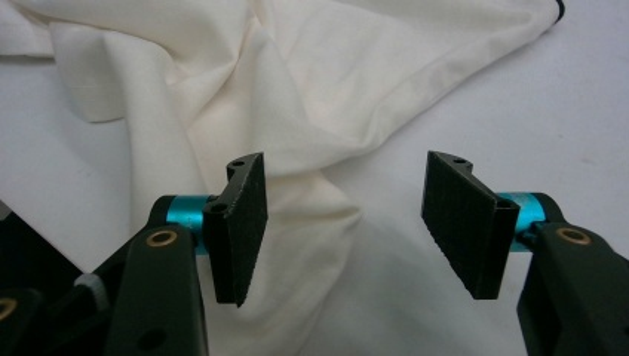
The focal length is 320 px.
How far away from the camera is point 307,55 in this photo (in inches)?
7.69

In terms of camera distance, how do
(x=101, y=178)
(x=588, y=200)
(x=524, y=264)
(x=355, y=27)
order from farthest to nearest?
(x=355, y=27)
(x=101, y=178)
(x=588, y=200)
(x=524, y=264)

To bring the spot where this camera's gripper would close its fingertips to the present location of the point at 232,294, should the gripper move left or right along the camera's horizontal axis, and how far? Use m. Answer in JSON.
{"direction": "left", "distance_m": 0.027}

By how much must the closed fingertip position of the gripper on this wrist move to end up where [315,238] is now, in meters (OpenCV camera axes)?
(-0.008, 0.014, 0.010)

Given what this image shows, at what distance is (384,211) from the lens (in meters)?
0.128

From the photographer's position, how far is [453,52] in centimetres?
17.9

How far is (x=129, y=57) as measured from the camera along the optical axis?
0.552 feet

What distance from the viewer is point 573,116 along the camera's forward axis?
15.0 centimetres

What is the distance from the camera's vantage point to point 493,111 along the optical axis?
0.156 metres

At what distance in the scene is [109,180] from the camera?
14.8cm

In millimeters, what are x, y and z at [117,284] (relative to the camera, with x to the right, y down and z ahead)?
(-40, 21, 65)

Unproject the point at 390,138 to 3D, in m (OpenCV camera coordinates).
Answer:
(0.036, -0.019, 0.151)

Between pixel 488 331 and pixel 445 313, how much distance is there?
0.013 meters

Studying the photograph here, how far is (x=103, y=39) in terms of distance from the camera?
0.571 ft

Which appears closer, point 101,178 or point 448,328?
point 448,328

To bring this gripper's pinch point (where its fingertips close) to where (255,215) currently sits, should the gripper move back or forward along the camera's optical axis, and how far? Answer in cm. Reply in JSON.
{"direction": "back", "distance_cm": 2.3}

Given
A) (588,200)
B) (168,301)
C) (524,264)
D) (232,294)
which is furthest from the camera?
(588,200)

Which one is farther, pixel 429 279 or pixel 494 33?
pixel 494 33

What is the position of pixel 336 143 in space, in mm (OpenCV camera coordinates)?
(9, -15, 133)

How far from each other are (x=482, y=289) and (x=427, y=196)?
33 mm

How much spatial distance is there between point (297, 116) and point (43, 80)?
0.567ft

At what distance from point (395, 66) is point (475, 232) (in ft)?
0.434

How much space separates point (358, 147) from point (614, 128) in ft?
0.383

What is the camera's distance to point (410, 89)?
0.166 m

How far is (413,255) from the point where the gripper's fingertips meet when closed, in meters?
0.034

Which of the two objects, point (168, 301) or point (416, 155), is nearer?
point (168, 301)

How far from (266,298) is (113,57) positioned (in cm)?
15.1
